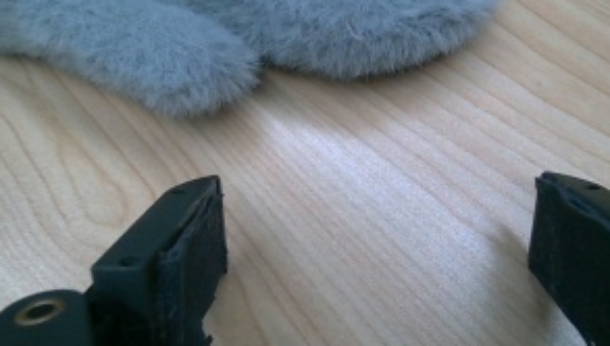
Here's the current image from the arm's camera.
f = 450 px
- please estimate depth for pixel (421, 38)
Measure in inches.
- 4.8 in
- Figure out the depth difference between pixel (302, 126) and the closer pixel (581, 330)
Measure in inches.
- 2.0 in
- How far does pixel (207, 80) lie from the point of view of this shot (inches)?
- 4.6 in
- How far off is pixel (298, 109) from pixel (88, 232) (inches)?
- 2.4 in
- What is the depth value of pixel (298, 109) (inches)?
- 5.0 in
- Looking at this photo, what's the depth of pixel (494, 265) (inches)?
- 4.0 in
- how far away is pixel (88, 232) from the camera in this shot
Measure in inches.
- 4.4 in
